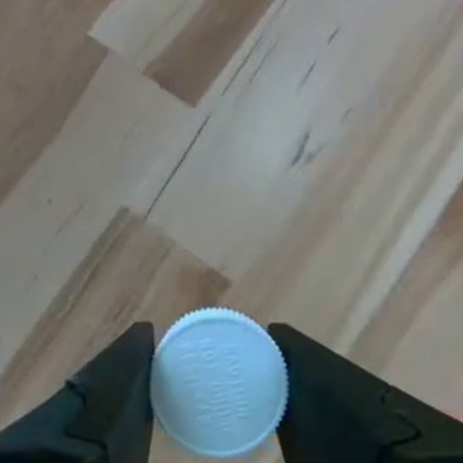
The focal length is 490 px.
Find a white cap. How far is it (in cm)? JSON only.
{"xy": [220, 378], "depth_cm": 8.7}
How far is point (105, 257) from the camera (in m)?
0.15
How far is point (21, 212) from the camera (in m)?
0.15
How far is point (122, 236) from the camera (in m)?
0.15
